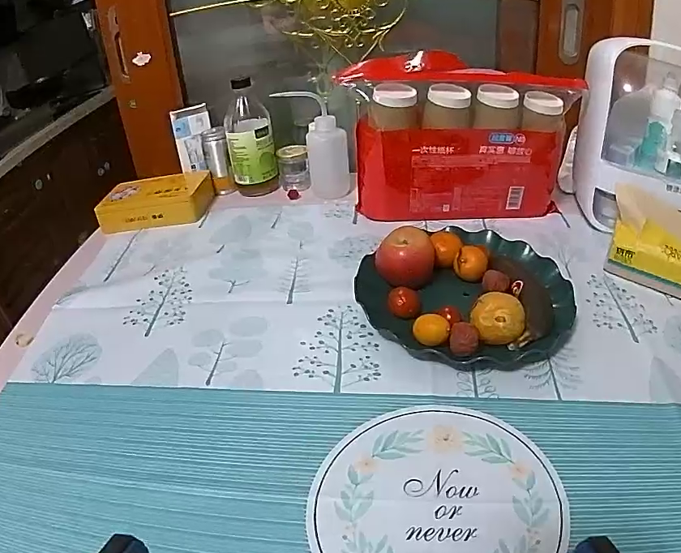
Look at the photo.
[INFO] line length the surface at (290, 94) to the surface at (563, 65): 440 mm
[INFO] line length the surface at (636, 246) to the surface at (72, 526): 680 mm
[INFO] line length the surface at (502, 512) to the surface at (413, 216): 447 mm
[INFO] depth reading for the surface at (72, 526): 337 mm
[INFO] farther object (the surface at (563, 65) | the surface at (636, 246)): The surface at (563, 65)
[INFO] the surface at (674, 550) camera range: 279 mm
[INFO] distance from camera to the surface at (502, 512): 330 mm
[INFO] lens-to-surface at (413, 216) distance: 693 mm
